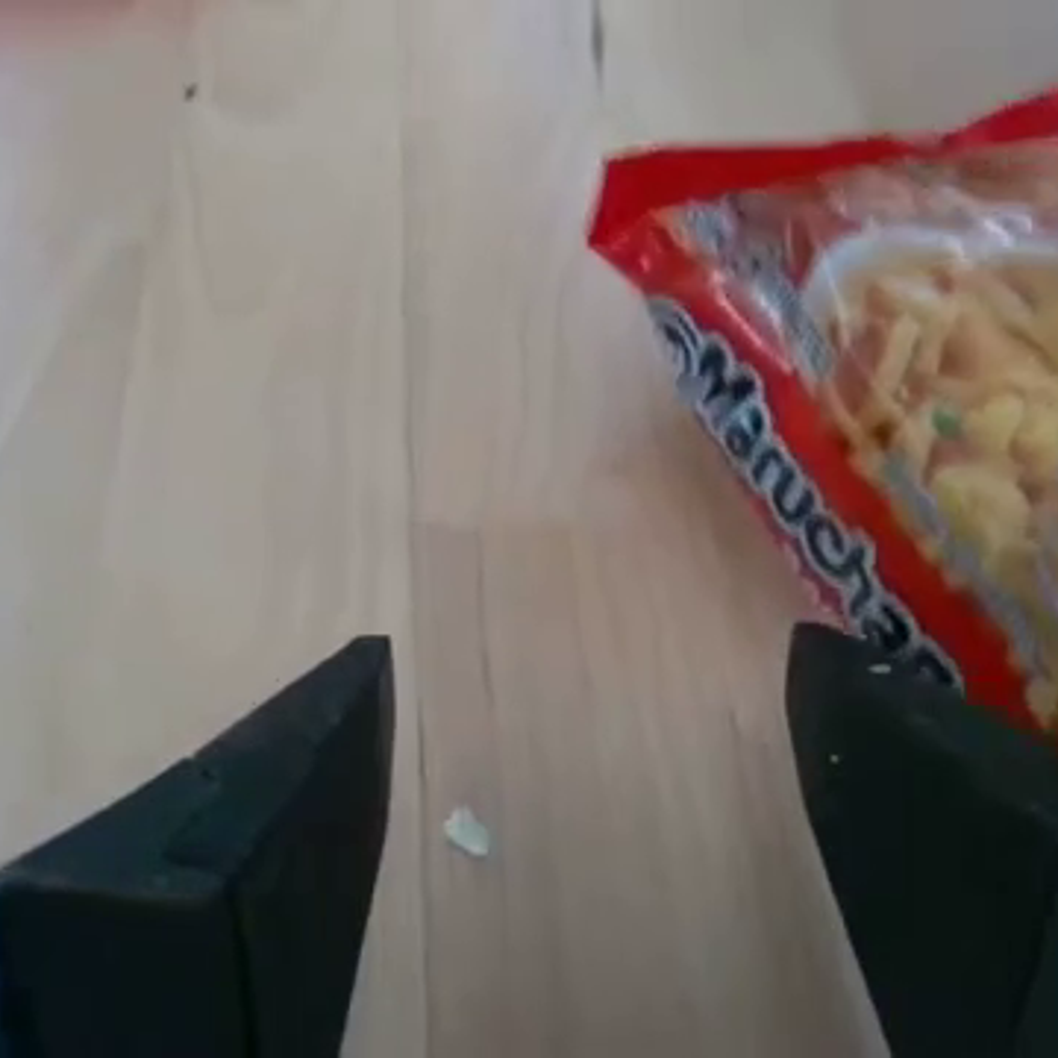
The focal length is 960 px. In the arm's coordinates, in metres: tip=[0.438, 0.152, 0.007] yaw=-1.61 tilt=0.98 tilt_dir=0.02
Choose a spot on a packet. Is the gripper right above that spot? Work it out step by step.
Packet: at (1056, 383)
Where the gripper would land: (580, 734)
Offset right in the image ≈ 0.052 m
Offset up in the image ≈ 0.024 m
Image right, in the arm's axes = (cos(yaw), sin(yaw)) = (cos(-1.61), sin(-1.61)) = (-0.039, -0.999)
Image up, in the arm's axes = (-sin(yaw), cos(yaw)) = (0.999, -0.039)
Move = offset right * image right + offset up * image up = 0.052 * (-0.039, -0.999) + 0.024 * (0.999, -0.039) = (0.022, -0.053) m
Goal = tip + move = (0.438, 0.152) + (0.022, -0.053) = (0.460, 0.099) m
Distance to move = sqrt(0.022^2 + (-0.053)^2) = 0.057 m
Lined up (within 0.02 m)? 0.057 >= 0.02, so no
